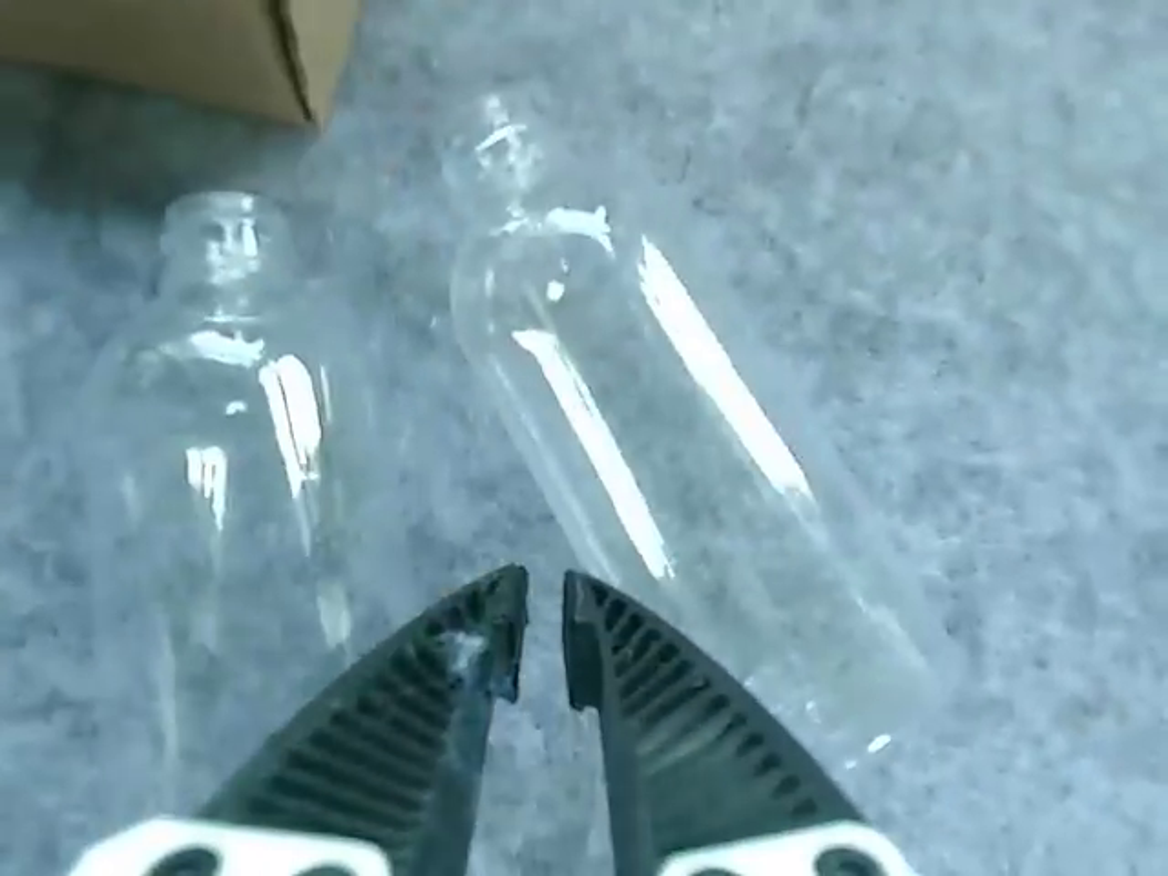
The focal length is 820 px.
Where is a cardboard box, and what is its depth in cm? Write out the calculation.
Pixel: (249, 55)
Opposite edges: (31, 62), (344, 62)
Span in pixels = 344 - 31 = 313 px
Actual span ≈ 5.6 cm
Distance from the camera = focal length · actual span / span in pixels = 820 · 5.6 / 313 = 14.7 cm
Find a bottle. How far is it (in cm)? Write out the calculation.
Pixel: (716, 510)
Opposite edges: (473, 229), (899, 726)
Span in pixels = √((899 - 473)² + (726 - 229)²) = 655 px
Actual span ≈ 11.8 cm
Distance from the camera = focal length · actual span / span in pixels = 820 · 11.8 / 655 = 14.8 cm
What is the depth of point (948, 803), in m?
0.14
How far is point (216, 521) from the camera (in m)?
0.14
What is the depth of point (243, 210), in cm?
14.8
